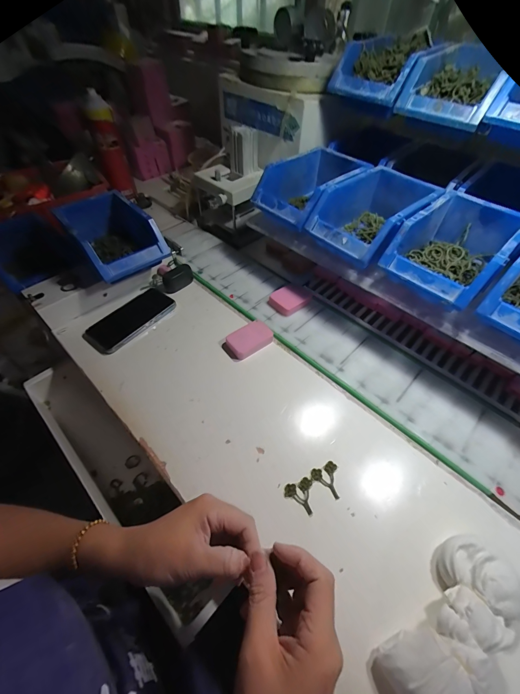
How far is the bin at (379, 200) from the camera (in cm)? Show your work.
Edge pixels: (305, 229), (443, 191)
Physical size ≈ 22.9 cm
Size in the image = sqrt((443 - 305)^2 + (229 - 191)^2) = 143 px
Focal length ≈ 290 px
Distance from the camera = focal length * physical size / size in the image = 290 * 22.9 / 143 = 46.4 cm
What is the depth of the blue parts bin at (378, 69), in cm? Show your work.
Edge pixels: (421, 29), (374, 105)
Physical size ≈ 14.7 cm
Size in the image = sqrt((421 - 374)^2 + (105 - 29)^2) = 89 px
Distance from the camera = focal length * physical size / size in the image = 290 * 14.7 / 89 = 47.9 cm
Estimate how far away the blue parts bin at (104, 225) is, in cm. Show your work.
Edge pixels: (89, 197), (139, 272)
Physical size ≈ 16.5 cm
Size in the image = sqrt((139 - 89)^2 + (272 - 197)^2) = 90 px
Distance from the camera = focal length * physical size / size in the image = 290 * 16.5 / 90 = 53.2 cm
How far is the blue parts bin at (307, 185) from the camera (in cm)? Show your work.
Edge pixels: (251, 201), (369, 166)
Physical size ≈ 21.7 cm
Size in the image = sqrt((369 - 251)^2 + (201 - 166)^2) = 123 px
Distance from the camera = focal length * physical size / size in the image = 290 * 21.7 / 123 = 51.2 cm
